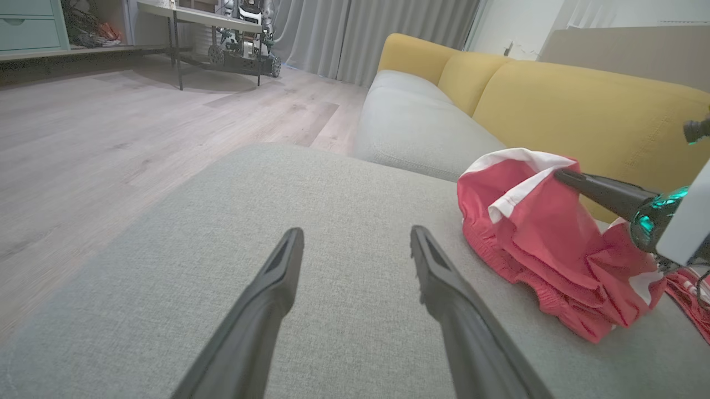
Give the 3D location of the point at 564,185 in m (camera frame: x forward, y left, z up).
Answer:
(0.259, -0.204, 0.025)

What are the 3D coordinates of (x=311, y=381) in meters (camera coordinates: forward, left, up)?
(0.189, 0.031, -0.120)

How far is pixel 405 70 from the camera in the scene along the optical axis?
8.819 feet

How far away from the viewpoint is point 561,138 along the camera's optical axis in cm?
83.4

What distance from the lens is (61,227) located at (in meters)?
0.68

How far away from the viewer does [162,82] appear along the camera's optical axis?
1802 millimetres

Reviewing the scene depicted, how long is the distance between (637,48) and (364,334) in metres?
1.50

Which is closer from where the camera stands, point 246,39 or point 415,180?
point 415,180

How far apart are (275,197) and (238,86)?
2261 mm

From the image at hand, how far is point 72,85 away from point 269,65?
162.7cm

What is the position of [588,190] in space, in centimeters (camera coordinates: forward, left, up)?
(23.8, -21.1, 1.9)

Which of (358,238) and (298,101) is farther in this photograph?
(298,101)

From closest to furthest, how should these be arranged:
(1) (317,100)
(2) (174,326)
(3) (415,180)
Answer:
(2) (174,326) < (3) (415,180) < (1) (317,100)

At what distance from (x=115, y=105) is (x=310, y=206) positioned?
1.65 m

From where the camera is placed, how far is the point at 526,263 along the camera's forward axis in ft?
0.88

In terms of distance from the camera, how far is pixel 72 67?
1.68 metres

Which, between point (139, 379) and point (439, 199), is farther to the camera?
point (439, 199)

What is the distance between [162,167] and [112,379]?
3.432 feet

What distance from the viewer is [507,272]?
0.30 m

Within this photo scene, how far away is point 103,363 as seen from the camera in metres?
0.17

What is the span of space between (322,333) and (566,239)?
0.813ft

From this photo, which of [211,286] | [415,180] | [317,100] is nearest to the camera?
[211,286]

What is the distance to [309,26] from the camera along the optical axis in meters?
3.33
